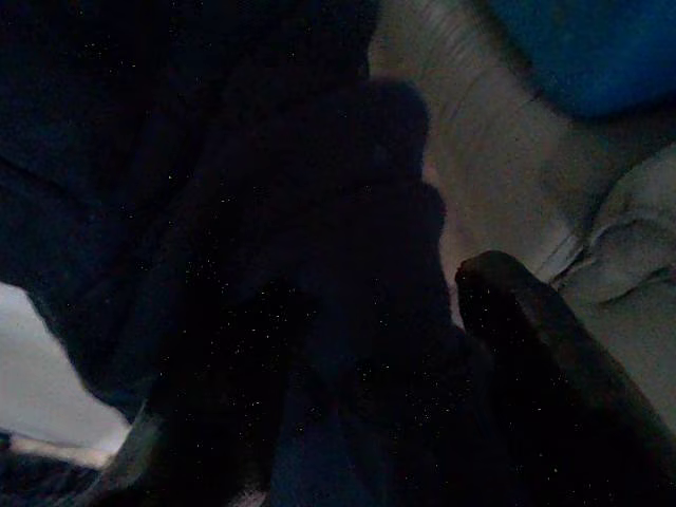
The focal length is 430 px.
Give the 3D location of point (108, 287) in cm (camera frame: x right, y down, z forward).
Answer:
(-4.4, 0.7, 8.1)

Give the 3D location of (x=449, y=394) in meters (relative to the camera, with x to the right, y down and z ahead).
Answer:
(0.018, 0.024, 0.071)

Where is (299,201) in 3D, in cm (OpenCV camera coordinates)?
(-0.7, -0.9, 7.5)

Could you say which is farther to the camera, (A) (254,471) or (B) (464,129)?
(B) (464,129)

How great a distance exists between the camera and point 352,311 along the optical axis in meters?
0.076

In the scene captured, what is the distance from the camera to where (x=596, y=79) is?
0.328 m

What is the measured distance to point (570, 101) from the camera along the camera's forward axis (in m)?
0.360

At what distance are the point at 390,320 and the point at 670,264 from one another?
0.297m

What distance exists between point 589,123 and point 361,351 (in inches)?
14.76

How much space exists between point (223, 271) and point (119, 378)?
0.095 feet

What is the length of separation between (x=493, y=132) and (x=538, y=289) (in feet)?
1.280

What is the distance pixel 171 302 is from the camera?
0.076 m

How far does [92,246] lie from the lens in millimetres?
77

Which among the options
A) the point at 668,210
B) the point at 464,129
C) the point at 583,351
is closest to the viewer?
the point at 583,351

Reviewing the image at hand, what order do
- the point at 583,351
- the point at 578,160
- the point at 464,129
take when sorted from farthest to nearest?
the point at 464,129, the point at 578,160, the point at 583,351

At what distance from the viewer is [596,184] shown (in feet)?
1.123

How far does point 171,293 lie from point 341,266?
0.101 ft

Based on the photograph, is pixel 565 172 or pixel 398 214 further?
pixel 565 172

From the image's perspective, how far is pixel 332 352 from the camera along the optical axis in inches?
3.05

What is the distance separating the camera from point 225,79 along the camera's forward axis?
7.8 cm

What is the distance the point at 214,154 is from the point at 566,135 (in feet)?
1.226

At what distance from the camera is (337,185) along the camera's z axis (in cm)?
7.5

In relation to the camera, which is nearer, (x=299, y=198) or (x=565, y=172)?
(x=299, y=198)
